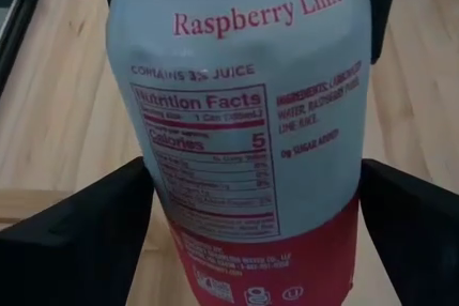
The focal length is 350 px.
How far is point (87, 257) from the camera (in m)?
0.064
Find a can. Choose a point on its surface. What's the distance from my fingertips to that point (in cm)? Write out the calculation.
Where the fingertips would meet: at (264, 177), depth: about 11.0 cm
Can: at (238, 36), depth: about 5.9 cm
Ahead = object depth - fingertip depth = 5.9 - 11.0 = -5.1 cm
Right of the fingertips: about -0.9 cm
Down from the fingertips: about -3.3 cm
Total distance = sqrt(ahead^2 + right^2 + down^2) = sqrt((-5.1)^2 + (-0.9)^2 + (-3.3)^2) = 6.1 cm
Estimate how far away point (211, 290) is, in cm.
9.8
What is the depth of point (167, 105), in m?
0.067
